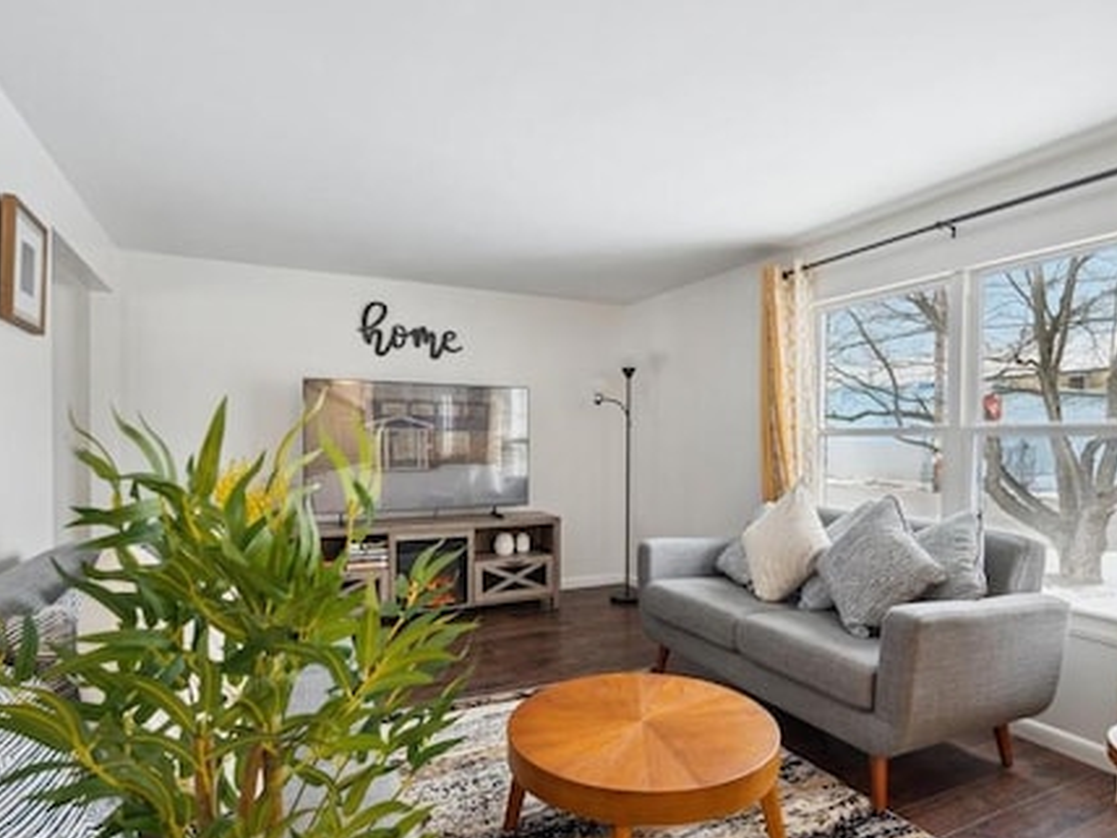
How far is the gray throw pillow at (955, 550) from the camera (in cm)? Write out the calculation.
Edge pixels: (955, 513), (955, 600)
Real span ≈ 31.7 cm
Span in pixels = 600 - 513 = 87 px
Focal length ≈ 680 px
Distance = focal length × real span / span in pixels = 680 × 31.7 / 87 = 247.8 cm
